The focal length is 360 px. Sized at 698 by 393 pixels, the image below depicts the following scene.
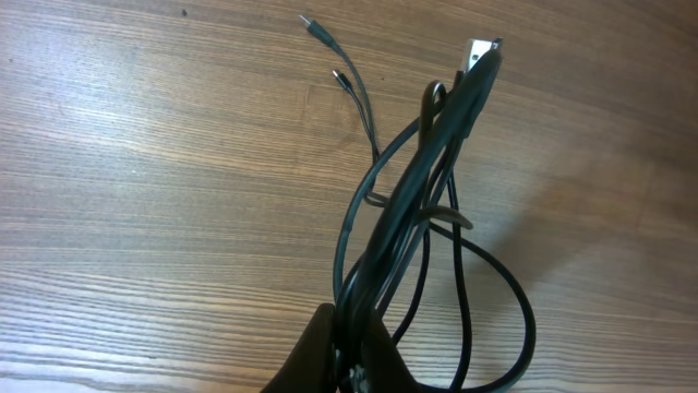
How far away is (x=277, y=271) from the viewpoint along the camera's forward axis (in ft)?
1.259

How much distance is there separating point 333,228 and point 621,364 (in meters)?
0.480

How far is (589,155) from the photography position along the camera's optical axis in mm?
454

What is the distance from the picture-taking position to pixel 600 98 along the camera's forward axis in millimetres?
447

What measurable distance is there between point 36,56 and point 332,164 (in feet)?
0.931

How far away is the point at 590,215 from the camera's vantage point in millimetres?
466

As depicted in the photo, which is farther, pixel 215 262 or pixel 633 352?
pixel 633 352

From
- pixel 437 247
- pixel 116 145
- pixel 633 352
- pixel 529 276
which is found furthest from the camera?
pixel 633 352

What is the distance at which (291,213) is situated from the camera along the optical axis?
0.379 metres

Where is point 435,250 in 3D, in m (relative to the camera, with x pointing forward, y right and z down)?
(0.423, 0.103, 0.063)

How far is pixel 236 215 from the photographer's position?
0.367 meters

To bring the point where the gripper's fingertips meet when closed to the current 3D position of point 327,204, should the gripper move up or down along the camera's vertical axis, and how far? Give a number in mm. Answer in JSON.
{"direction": "up", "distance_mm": 26}

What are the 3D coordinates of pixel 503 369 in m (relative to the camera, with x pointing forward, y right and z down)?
(0.467, 0.205, 0.229)

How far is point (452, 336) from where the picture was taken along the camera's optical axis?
44.4cm

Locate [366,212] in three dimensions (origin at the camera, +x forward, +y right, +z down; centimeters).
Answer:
(39.7, 1.9, 1.7)

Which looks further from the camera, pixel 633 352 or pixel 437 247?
pixel 633 352

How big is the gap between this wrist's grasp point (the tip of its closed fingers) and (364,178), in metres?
0.272

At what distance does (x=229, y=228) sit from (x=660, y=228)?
579 mm

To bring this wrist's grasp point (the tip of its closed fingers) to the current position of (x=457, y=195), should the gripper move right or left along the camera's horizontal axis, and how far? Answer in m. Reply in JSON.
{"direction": "right", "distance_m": 0.129}

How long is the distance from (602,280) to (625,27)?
331mm

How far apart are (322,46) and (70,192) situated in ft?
0.925

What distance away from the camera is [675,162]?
1.596 ft

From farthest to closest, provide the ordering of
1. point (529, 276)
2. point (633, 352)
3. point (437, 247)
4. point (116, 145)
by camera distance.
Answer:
1. point (633, 352)
2. point (529, 276)
3. point (437, 247)
4. point (116, 145)

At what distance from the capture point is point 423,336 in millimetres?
435

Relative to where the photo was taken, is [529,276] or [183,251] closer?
[183,251]

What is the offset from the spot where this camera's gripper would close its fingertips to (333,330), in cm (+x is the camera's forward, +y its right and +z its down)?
(-1.6, -0.3, -0.4)

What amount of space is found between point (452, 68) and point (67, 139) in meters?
0.396
